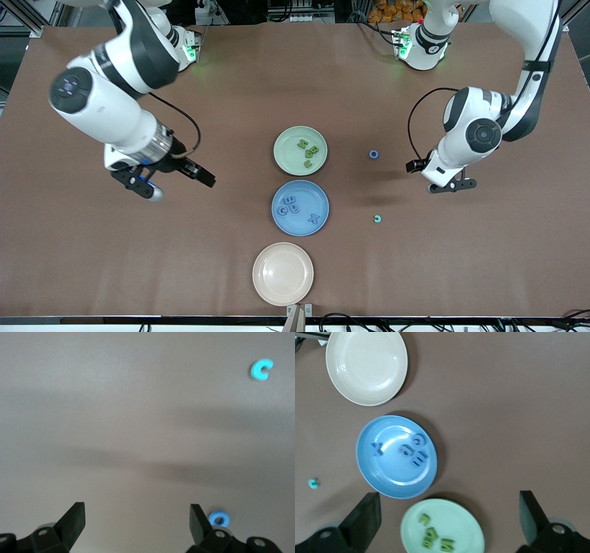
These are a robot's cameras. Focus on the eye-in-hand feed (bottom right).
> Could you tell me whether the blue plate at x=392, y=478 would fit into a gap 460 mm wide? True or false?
true
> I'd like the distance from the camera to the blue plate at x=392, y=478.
563 mm
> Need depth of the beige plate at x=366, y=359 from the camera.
527 mm
